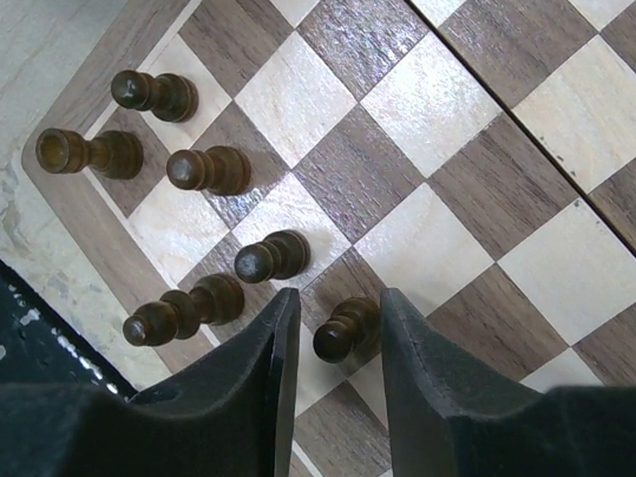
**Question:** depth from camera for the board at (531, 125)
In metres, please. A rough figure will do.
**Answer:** 0.14 m.

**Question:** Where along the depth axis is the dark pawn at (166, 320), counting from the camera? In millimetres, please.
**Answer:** 140 mm.

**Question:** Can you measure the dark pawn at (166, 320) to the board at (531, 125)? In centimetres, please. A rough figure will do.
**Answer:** 11 cm.

